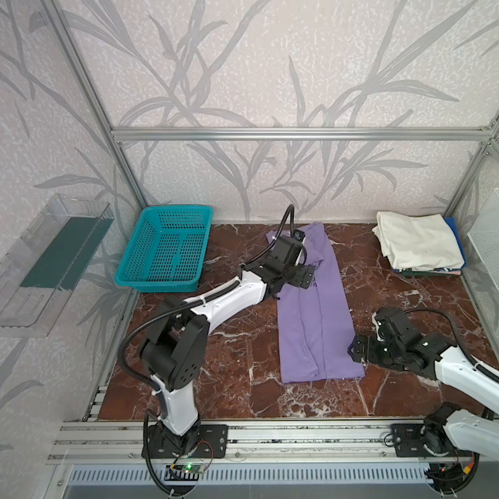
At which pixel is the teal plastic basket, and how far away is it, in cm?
(167, 252), 114.3 cm
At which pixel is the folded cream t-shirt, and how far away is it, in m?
(426, 242), 1.061 m
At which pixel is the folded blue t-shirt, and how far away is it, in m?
(451, 221), 1.203 m
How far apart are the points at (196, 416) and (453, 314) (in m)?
0.814
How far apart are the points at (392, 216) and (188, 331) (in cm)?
88.4
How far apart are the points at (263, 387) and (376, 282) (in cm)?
51.0
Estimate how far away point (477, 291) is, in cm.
108.2
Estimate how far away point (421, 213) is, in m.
1.261
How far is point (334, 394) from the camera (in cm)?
82.6
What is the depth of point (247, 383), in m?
0.845
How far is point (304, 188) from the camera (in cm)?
116.5
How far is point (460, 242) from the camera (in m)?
1.062
